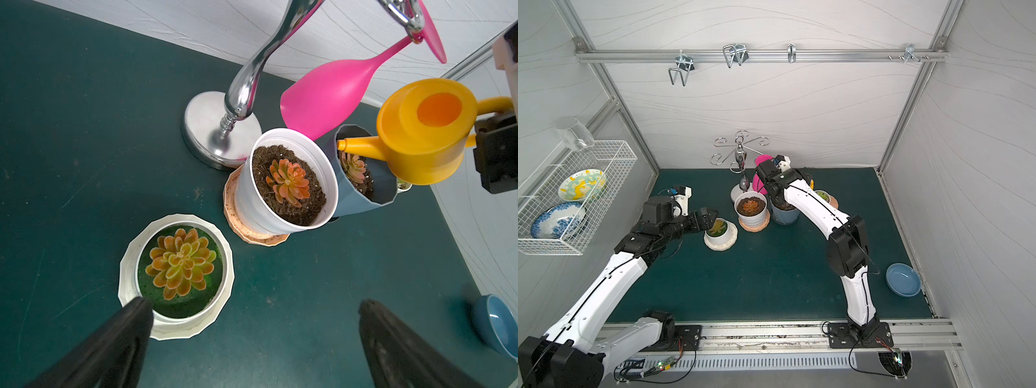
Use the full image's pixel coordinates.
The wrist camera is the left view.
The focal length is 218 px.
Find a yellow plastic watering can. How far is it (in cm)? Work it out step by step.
Location: (423, 134)
Edge pixels: (396, 91), (459, 165)
Size in pixels = sqrt((459 - 396)^2 + (165 - 91)^2) = 97 px
Physical size ≈ 11.4 cm
Distance = focal length * physical size / size in pixels = 218 * 11.4 / 97 = 25.6 cm
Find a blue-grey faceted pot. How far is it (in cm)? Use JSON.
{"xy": [351, 204], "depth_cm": 32.6}
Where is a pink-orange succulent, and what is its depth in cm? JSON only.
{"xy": [353, 166], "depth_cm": 34.9}
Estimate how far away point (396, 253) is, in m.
0.485
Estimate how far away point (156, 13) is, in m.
0.407
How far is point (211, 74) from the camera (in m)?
0.447
